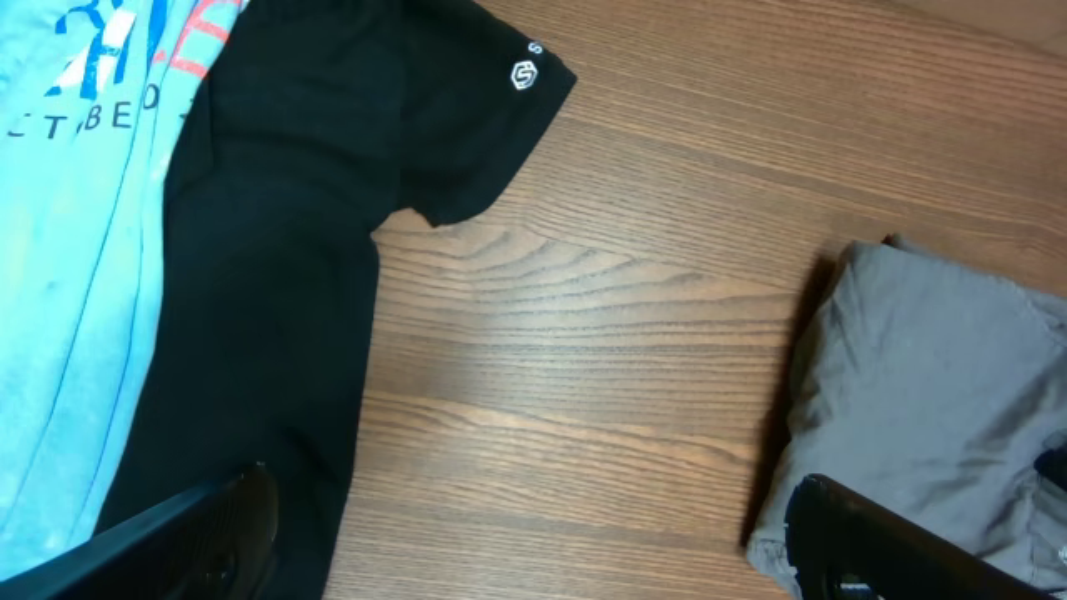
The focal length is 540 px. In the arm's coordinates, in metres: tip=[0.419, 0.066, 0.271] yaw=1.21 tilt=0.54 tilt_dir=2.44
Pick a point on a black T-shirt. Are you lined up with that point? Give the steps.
Black T-shirt: at (375, 105)
Where the gripper would land: (452, 369)
Error right in the image ≈ -0.052 m
Error up in the image ≈ 0.167 m
Image right, in the arm's axes = (cos(yaw), sin(yaw)) = (cos(1.21), sin(1.21)) = (0.353, 0.936)
Image up, in the arm's axes = (-sin(yaw), cos(yaw)) = (-0.936, 0.353)
Move = error right * image right + error up * image up = -0.052 * (0.353, 0.936) + 0.167 * (-0.936, 0.353) = (-0.175, 0.010) m
Goal = tip + move = (0.419, 0.066) + (-0.175, 0.010) = (0.244, 0.076) m
Distance to move = sqrt((-0.175)^2 + 0.010^2) = 0.175 m
Lined up (within 0.02 m)? 0.175 >= 0.02, so no
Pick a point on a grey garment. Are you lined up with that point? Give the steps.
Grey garment: at (927, 377)
Where the gripper would land: (452, 369)
Error right in the image ≈ 0.358 m
Error up in the image ≈ -0.005 m
Image right, in the arm's axes = (cos(yaw), sin(yaw)) = (cos(1.21), sin(1.21)) = (0.353, 0.936)
Image up, in the arm's axes = (-sin(yaw), cos(yaw)) = (-0.936, 0.353)
Move = error right * image right + error up * image up = 0.358 * (0.353, 0.936) + (-0.005) * (-0.936, 0.353) = (0.131, 0.333) m
Goal = tip + move = (0.419, 0.066) + (0.131, 0.333) = (0.550, 0.399) m
Distance to move = sqrt(0.131^2 + 0.333^2) = 0.358 m
Lined up (within 0.02 m)? 0.358 >= 0.02, so no
